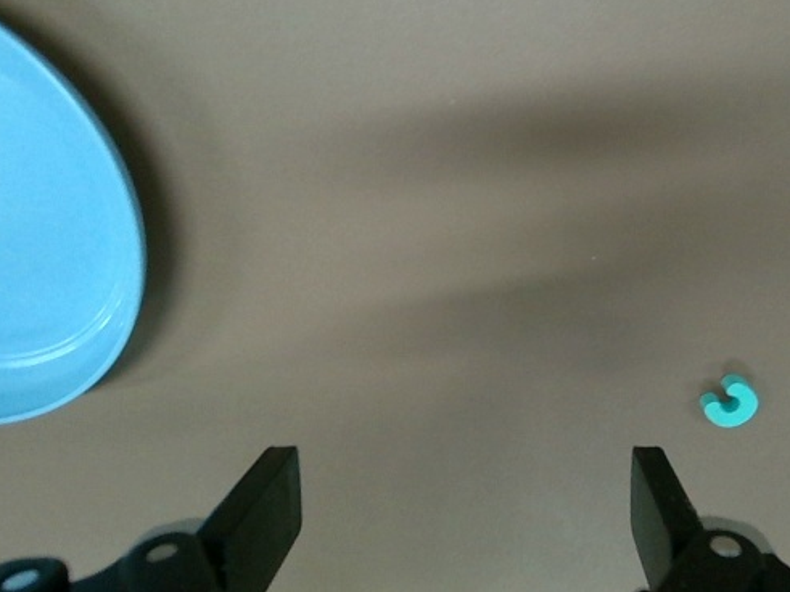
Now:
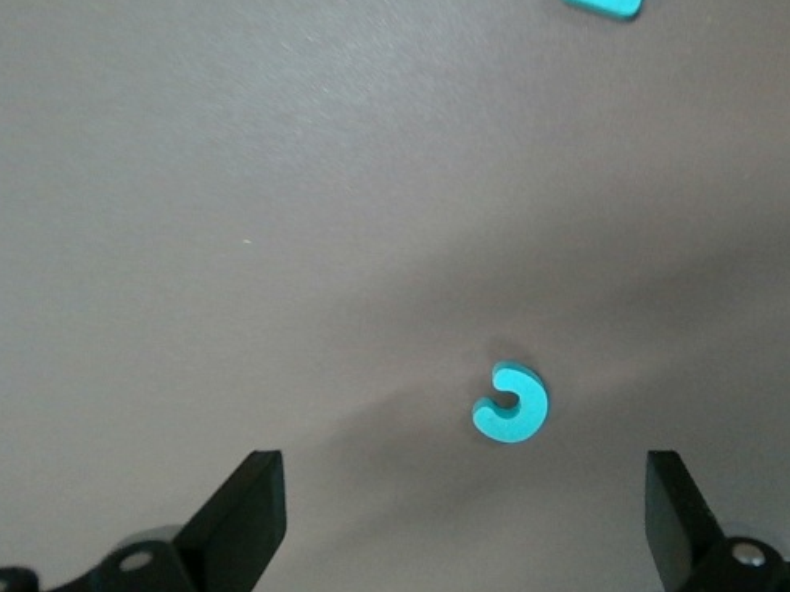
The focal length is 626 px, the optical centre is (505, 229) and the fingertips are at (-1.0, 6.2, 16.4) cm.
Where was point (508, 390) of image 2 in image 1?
[733, 394]
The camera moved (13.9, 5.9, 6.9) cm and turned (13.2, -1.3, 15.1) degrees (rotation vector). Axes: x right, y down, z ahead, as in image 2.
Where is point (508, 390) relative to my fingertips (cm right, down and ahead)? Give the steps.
In image 1: (733, 394)
Lens distortion: small
Corrected for the turn = (733, 394) rotated by (-13.2, 1.3, -15.1) degrees = (827, 485)
Shift in x = 827 - 508 = 319 px
Pixels from centre = 827 - 505 = 322 px
Depth = (focal length * move right - pixels from centre * move ahead) / shift = (626 * 13.9 - 322 * 6.9) / 319 = (8701.4 - 2221.8) / 319 = 6479.6 / 319 = 20.3 cm
Right of the camera = (x - centre x) * depth / focal length = (508 - 505) * 20.3 / 626 = 0.1 cm
Down from the camera = (y - centre y) * depth / focal length = (390 - 229) * 20.3 / 626 = 5.2 cm
Offset = (right, down, depth) - fingertips = (0.1, 5.2, 20.3) - (-1.0, 6.2, 16.4) = (1.1, -1.0, 3.9) cm
Between the fingers? no
